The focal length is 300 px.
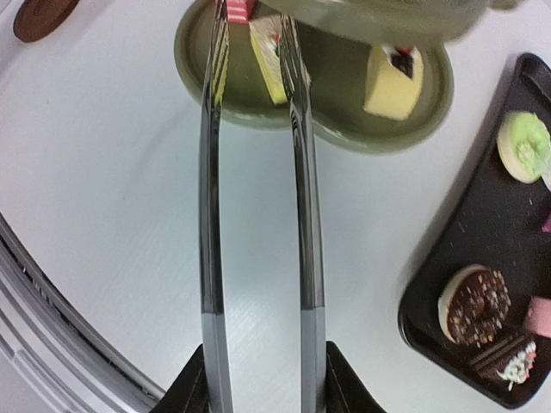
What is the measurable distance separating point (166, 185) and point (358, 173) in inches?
6.01

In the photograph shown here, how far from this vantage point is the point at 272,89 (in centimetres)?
20.8

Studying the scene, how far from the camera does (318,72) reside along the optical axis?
0.227 m

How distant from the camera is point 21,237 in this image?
0.226m

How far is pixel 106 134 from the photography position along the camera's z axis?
0.754ft

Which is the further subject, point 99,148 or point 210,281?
point 99,148

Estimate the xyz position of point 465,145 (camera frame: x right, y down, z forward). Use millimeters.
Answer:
(179, -56, 227)

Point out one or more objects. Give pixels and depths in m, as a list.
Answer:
- tray (465, 228): 0.221 m
- stand (340, 107): 0.223 m

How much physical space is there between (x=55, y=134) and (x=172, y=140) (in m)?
0.131

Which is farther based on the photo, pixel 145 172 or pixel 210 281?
pixel 145 172

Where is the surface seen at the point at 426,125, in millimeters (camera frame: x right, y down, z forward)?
(129, -67, 214)

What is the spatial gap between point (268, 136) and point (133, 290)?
16.8 cm

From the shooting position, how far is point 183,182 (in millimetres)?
227

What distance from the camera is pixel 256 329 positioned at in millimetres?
219

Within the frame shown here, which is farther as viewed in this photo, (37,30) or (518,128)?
(37,30)

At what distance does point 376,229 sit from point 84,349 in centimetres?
28.1

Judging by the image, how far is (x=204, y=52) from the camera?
22.7 cm

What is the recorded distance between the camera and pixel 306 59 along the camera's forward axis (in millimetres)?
228
